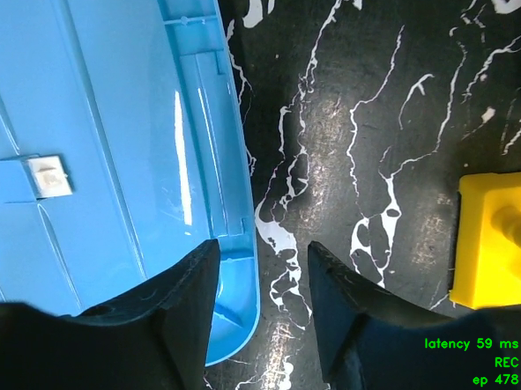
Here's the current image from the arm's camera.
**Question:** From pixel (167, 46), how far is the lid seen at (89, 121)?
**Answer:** Roughly 0.049 m.

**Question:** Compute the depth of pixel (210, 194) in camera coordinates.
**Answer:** Roughly 0.170 m.

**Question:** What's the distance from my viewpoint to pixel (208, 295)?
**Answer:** Roughly 0.122 m.

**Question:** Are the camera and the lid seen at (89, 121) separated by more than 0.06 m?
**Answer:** Yes.

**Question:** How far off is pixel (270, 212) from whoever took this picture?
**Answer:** Roughly 0.183 m.

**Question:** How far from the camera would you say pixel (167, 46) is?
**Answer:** Roughly 0.147 m.

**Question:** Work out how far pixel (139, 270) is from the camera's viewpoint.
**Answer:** Roughly 0.186 m.

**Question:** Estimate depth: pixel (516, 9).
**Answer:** Roughly 0.150 m.

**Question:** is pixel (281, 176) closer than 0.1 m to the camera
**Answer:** No.

